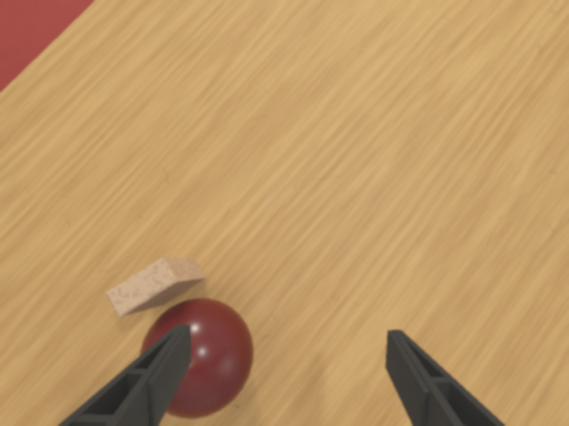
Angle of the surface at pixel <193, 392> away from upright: 68 deg
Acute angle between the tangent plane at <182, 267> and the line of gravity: 0 deg
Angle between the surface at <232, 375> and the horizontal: 50 deg
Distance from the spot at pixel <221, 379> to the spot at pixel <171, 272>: 2 inches
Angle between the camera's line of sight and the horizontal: 81 deg
